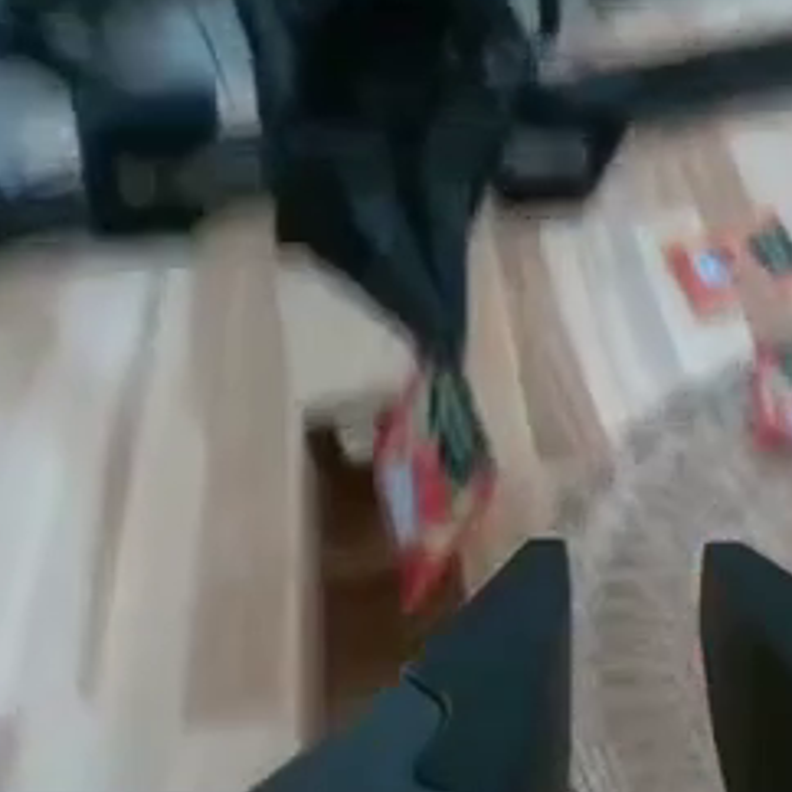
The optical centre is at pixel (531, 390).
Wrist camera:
Where would the red strawberry sachet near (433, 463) be in the camera's coordinate system (x right, y down, z forward)? Give x, y, z in cm. Answer: (-3.1, 2.2, 33.5)
